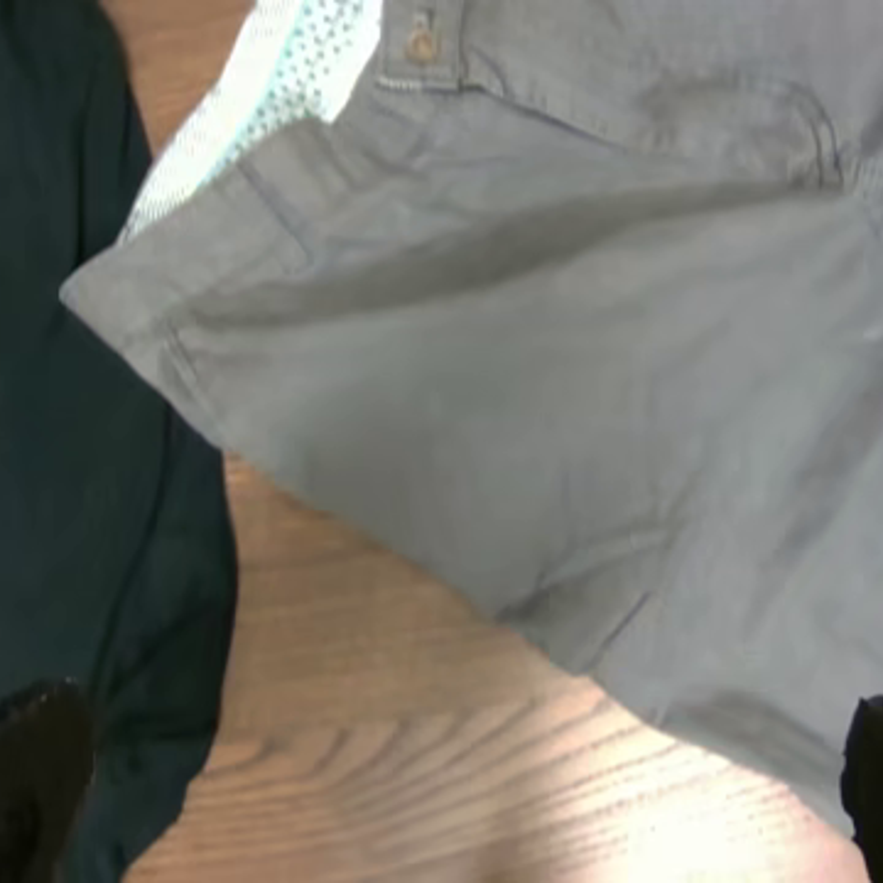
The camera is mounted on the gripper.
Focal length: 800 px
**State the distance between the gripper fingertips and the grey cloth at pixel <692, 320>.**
30.0 cm

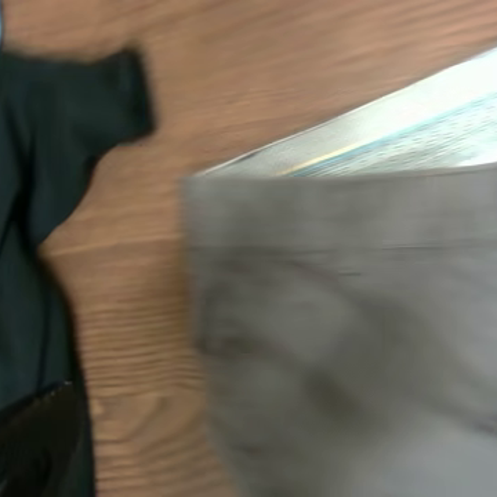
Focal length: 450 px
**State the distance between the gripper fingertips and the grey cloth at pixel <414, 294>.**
16.2 cm

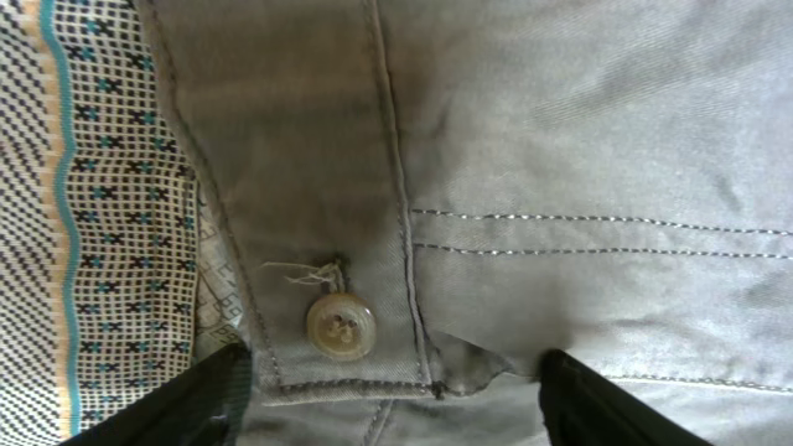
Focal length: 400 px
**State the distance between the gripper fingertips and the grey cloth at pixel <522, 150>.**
5.8 cm

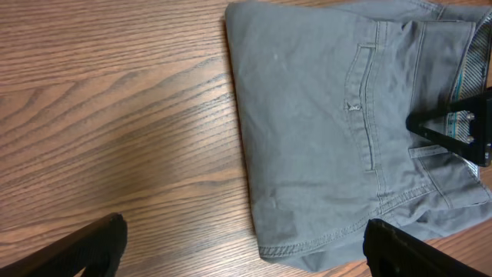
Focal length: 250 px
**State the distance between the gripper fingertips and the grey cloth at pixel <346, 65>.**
24.4 cm

